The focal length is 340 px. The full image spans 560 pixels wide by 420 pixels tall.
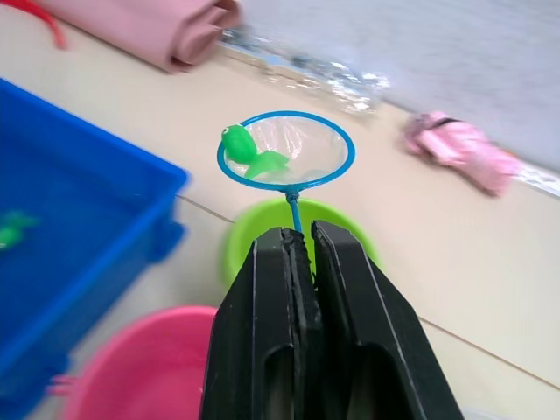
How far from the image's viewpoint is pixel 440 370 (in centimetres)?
5.6

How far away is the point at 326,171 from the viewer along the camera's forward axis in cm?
17.5

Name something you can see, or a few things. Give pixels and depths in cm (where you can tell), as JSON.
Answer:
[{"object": "net", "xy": [287, 150]}, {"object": "green fish", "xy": [248, 153], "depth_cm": 18.1}]

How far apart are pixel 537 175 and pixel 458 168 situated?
167 millimetres

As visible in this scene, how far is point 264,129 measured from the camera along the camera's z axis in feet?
0.63

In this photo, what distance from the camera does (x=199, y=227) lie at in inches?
13.14

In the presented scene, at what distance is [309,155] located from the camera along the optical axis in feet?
0.60

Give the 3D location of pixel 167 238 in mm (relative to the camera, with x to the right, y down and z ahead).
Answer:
(-96, 25, 288)

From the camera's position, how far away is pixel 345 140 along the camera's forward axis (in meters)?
0.19

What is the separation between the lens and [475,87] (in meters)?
0.59

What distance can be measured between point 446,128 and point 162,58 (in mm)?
462

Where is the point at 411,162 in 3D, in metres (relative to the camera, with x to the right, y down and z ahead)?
(0.207, -0.075, 0.545)

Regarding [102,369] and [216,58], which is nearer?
[102,369]

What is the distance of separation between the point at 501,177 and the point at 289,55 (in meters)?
0.41

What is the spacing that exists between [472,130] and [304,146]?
1.559 ft

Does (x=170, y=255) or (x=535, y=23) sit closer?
(x=170, y=255)

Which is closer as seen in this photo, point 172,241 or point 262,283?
point 262,283

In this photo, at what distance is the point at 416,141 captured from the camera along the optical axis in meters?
0.56
